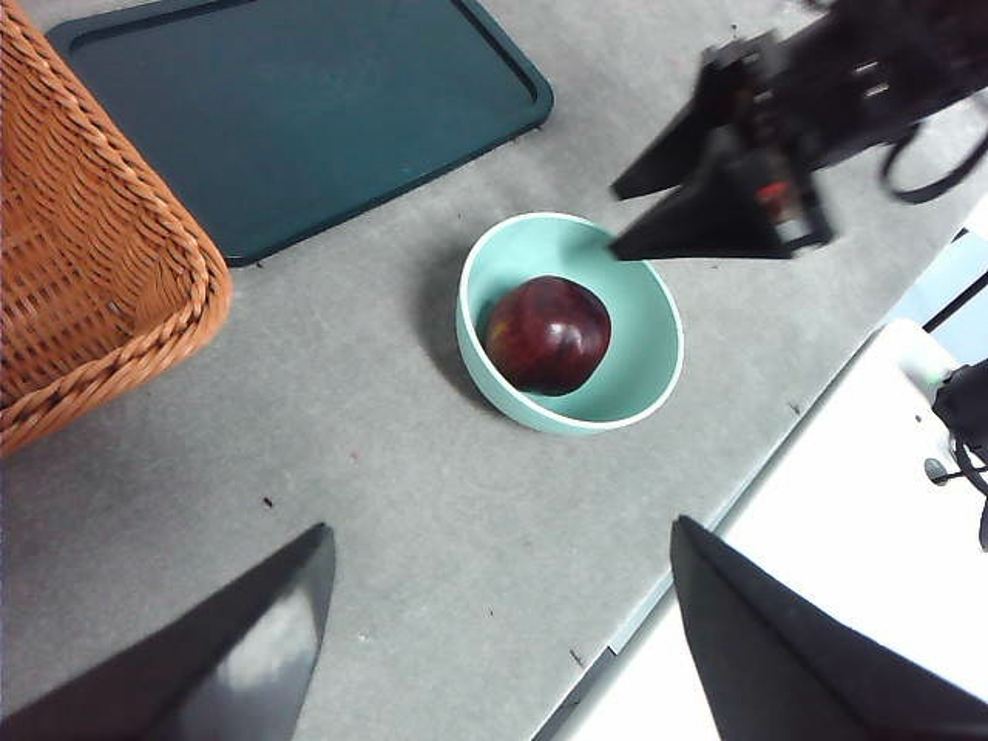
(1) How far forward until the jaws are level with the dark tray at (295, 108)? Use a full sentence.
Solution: The approach depth from the fingertips to the dark tray at (295, 108) is about 0.319 m.
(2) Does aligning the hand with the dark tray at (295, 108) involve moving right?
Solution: No
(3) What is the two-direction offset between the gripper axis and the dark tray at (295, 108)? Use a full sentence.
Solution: To line the gripper up with the dark tray at (295, 108) in its own frame, it should move 0.120 m to the left and 0.071 m up.
